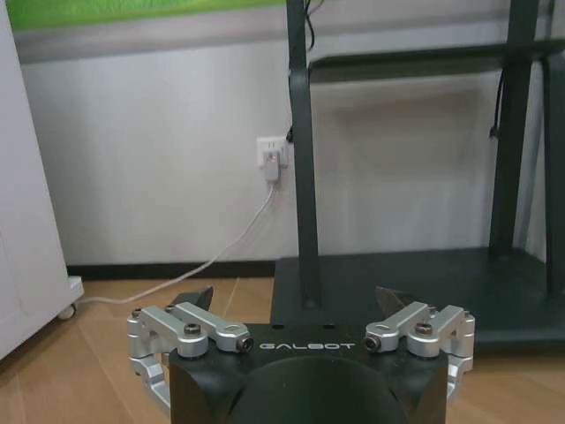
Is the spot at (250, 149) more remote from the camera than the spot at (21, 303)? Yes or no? Yes
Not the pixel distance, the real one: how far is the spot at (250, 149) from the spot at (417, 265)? approx 0.565 m
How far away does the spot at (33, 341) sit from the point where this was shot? It's roughly 0.832 m from the lens.
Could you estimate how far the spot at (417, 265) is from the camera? Its depth is about 0.916 m.
